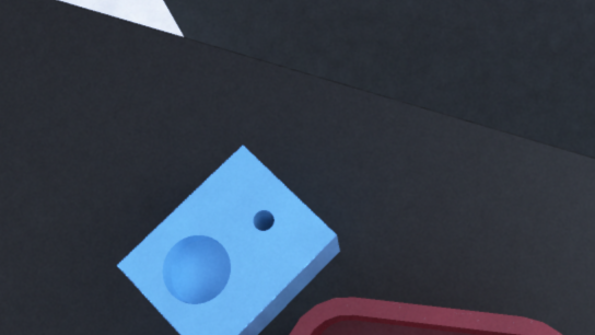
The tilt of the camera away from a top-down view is 18°.
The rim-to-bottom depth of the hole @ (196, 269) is 1.3 centimeters.
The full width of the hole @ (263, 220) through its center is 1.1 centimeters.
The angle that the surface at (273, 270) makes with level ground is 0°.
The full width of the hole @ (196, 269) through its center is 3.4 centimeters.
